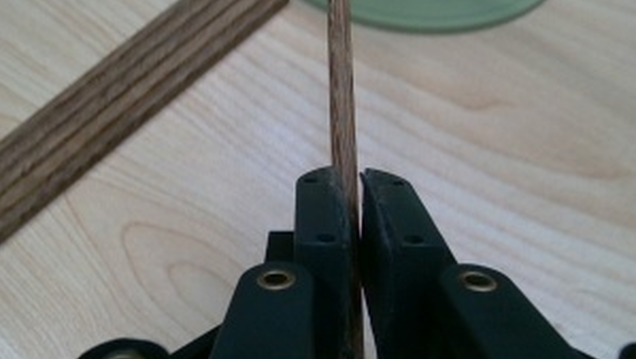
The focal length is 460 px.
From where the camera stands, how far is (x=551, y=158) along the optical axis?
172 millimetres

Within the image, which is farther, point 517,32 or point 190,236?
point 517,32

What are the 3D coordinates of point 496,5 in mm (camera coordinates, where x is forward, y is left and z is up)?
(207, -79, 77)

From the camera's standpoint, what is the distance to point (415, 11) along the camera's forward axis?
0.667ft

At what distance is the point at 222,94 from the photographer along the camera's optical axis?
182mm

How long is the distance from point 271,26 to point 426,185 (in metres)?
0.098

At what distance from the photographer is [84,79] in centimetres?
17.8

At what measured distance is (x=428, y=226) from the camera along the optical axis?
82 mm

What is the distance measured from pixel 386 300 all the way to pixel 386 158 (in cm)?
9.7

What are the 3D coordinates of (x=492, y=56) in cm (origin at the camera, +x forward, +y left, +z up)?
(19.7, -7.3, 5.2)

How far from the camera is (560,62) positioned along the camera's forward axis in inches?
7.74

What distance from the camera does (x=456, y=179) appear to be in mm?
166

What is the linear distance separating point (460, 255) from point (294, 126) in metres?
0.075

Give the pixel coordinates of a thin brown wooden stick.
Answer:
(341, 75)

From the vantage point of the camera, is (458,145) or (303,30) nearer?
(458,145)

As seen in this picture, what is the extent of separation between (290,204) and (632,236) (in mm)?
117

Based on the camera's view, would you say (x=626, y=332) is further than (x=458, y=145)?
No

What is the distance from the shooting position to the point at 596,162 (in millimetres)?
171
